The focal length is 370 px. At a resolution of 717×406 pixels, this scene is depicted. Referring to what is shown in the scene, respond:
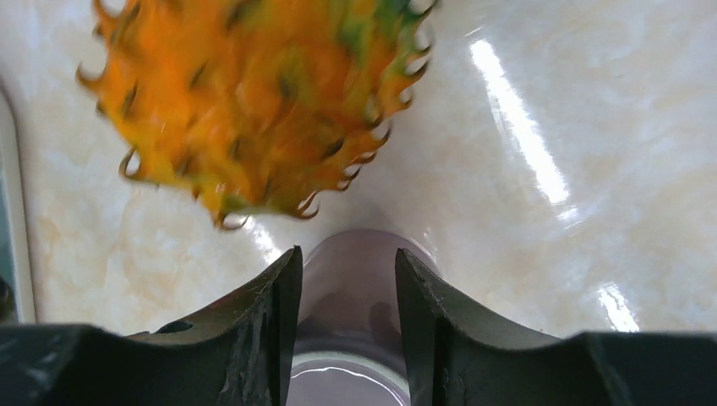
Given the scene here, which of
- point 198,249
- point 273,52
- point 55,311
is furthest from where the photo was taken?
point 55,311

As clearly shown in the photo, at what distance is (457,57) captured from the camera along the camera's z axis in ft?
0.56

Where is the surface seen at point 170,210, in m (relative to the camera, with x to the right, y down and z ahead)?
(-0.115, 0.003, 0.222)

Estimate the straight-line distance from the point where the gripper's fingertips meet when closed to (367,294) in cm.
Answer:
2.0

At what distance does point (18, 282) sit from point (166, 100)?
0.836 feet

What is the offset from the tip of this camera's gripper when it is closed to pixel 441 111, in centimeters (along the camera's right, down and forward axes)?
(4.5, -6.7, 3.0)

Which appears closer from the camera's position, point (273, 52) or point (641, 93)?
point (273, 52)

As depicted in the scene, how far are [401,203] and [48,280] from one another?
0.26m

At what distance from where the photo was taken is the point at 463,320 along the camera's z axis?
7.7cm

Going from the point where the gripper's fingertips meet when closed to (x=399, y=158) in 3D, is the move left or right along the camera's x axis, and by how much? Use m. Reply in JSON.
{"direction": "right", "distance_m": 0.025}

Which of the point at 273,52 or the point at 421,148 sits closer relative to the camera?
the point at 273,52

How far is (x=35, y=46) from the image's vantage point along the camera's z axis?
20.1cm

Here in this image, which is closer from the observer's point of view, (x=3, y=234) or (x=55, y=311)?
(x=3, y=234)

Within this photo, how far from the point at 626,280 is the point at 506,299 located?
0.203 ft

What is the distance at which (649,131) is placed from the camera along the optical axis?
0.550ft

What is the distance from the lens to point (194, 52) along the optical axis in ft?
0.31

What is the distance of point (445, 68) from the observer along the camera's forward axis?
0.565 feet

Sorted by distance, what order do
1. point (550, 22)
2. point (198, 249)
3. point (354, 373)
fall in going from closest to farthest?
1. point (354, 373)
2. point (550, 22)
3. point (198, 249)

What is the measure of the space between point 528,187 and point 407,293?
0.11 m

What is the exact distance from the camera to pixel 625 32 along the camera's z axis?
157 mm

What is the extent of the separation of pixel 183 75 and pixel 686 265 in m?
0.24

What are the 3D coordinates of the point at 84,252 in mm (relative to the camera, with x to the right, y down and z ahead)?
(-185, 32, 243)

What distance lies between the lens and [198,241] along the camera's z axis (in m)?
0.23

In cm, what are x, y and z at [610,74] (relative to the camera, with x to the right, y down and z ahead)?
(11.3, -5.9, 16.3)

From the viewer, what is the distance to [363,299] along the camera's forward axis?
5.96 inches

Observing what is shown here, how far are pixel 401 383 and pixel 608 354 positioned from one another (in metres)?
0.10

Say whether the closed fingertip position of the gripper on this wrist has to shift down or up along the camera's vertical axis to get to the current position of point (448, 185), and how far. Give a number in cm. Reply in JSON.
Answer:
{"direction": "up", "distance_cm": 3.1}
